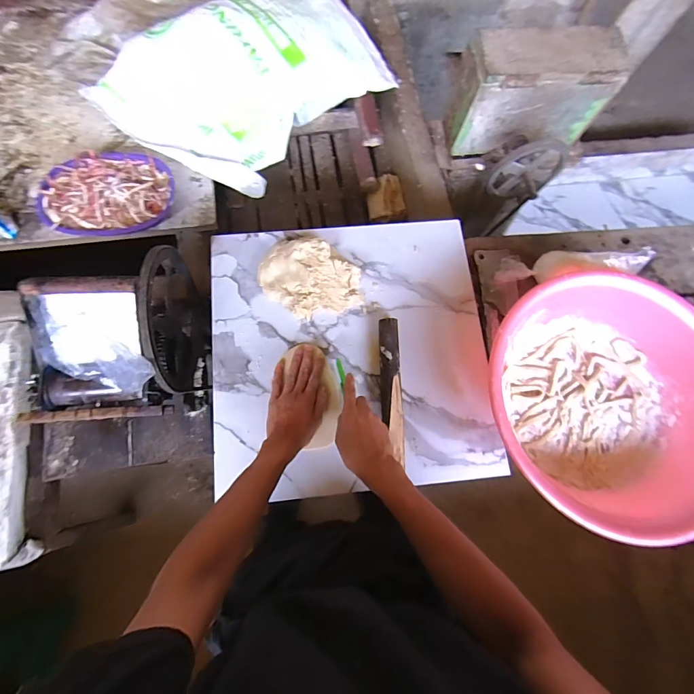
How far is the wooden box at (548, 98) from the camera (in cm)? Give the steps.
Endpoints: (452, 94), (625, 82)
True span ≈ 43.1 cm
Span in the image = √((625 − 452)² + (94 − 82)²) = 173 px
Focal length ≈ 380 px
Depth = focal length × true span / span in the image = 380 × 43.1 / 173 = 94.7 cm
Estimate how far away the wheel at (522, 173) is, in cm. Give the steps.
Endpoints: (498, 198), (557, 139)
True span ≈ 21.8 cm
Span in the image = √((557 − 498)² + (198 − 139)²) = 83 px
Depth = focal length × true span / span in the image = 380 × 21.8 / 83 = 99.8 cm
